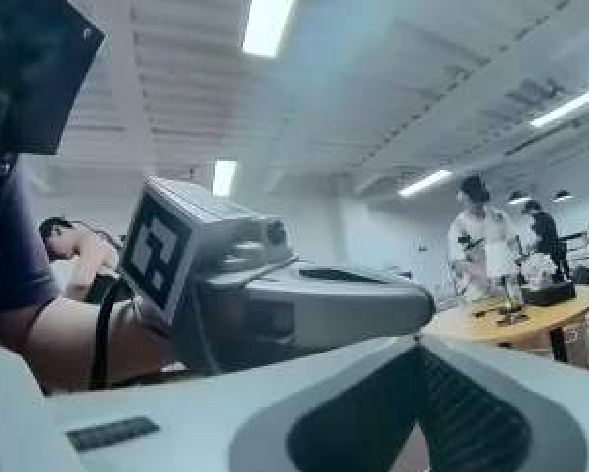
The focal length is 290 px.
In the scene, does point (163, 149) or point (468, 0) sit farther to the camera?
point (163, 149)

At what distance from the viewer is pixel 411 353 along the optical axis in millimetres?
99

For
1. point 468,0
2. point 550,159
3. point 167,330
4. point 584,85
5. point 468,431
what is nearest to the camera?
point 468,431

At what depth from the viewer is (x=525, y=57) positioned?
5.763 ft

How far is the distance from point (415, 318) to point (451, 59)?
2.992 m

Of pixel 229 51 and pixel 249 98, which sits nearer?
pixel 229 51

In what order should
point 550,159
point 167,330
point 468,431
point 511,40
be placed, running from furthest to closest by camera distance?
point 550,159
point 511,40
point 167,330
point 468,431

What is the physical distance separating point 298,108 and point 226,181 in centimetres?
117.3

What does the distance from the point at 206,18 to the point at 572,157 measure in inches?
194.98

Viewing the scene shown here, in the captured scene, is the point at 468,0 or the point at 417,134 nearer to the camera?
the point at 468,0

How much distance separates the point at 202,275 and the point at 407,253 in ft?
16.381

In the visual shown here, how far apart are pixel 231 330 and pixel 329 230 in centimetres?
488.3

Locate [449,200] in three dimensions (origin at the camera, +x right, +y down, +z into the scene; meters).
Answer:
(2.570, -0.558, 4.511)

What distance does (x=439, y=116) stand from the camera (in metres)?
2.949

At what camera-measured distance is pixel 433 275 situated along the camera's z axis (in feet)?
15.186

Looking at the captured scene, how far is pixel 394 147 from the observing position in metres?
3.857

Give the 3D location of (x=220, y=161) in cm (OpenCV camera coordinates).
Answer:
(-76.7, -71.7, 307.5)

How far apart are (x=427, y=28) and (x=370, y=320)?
8.554ft

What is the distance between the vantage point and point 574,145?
9.368 feet

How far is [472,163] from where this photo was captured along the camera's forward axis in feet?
12.363

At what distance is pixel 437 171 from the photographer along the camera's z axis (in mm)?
3962

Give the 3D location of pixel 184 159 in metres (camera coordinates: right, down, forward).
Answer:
(-1.534, -0.982, 4.186)

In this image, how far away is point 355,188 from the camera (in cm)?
498.6
